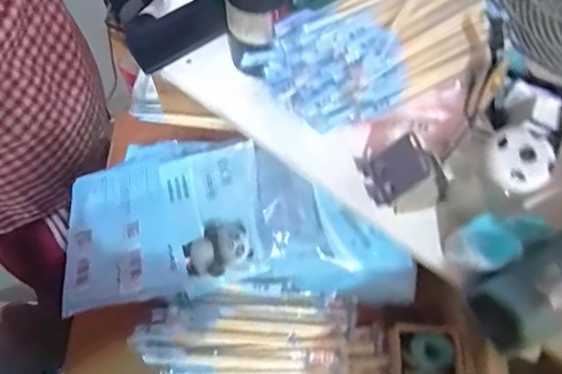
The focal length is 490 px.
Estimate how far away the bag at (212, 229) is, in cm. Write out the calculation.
Edges: (66, 238), (314, 197)
True size ≈ 34.6 cm
Apparent size = √((314 - 66)² + (238 - 197)²) = 251 px
Depth = focal length · true size / apparent size = 490 · 34.6 / 251 = 67.5 cm
